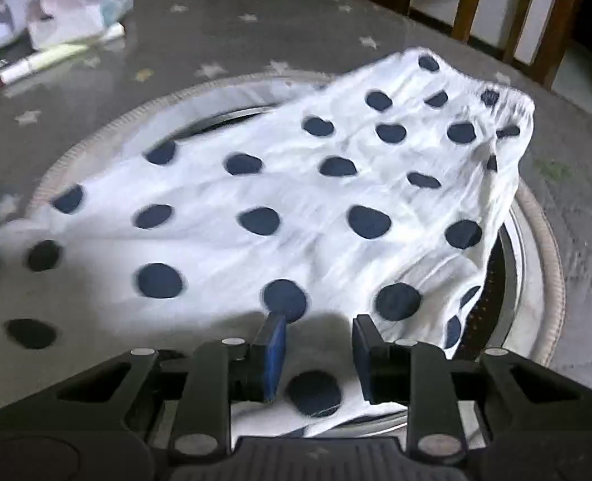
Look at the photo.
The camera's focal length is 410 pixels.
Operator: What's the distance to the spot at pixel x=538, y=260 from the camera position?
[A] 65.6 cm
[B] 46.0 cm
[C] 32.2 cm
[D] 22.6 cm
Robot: D
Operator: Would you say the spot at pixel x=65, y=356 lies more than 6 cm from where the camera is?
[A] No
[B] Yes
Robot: B
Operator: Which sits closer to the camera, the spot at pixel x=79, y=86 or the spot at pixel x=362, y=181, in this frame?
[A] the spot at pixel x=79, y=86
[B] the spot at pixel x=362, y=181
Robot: B
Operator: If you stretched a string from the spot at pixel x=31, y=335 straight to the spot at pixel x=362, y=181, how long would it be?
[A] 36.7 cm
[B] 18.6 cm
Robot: B
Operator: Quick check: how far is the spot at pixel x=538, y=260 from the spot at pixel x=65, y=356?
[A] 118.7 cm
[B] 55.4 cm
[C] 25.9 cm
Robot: C
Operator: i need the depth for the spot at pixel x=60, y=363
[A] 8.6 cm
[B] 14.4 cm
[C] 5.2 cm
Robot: B
